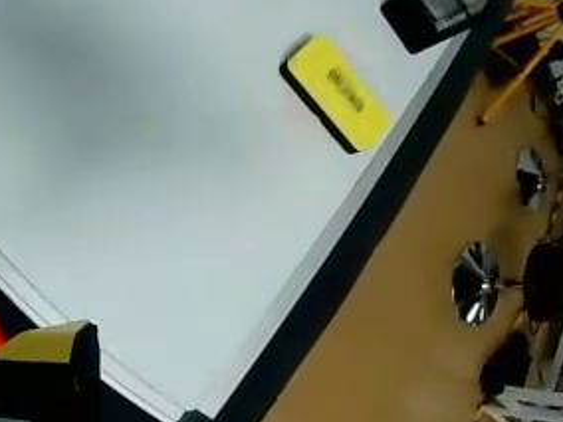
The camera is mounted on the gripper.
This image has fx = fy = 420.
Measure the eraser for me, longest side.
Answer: 11.6 cm
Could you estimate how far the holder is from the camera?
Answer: 44.6 cm
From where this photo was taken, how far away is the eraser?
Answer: 37.1 cm
